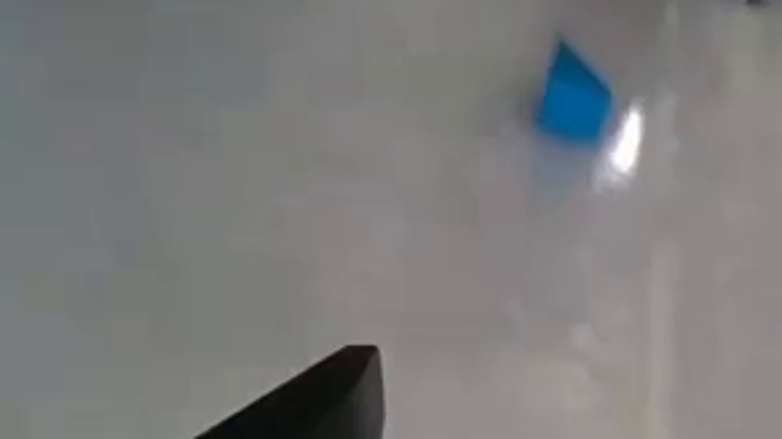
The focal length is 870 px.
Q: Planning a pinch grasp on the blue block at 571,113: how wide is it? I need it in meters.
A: 0.030 m
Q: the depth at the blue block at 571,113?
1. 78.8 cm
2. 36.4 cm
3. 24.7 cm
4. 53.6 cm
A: 2. 36.4 cm
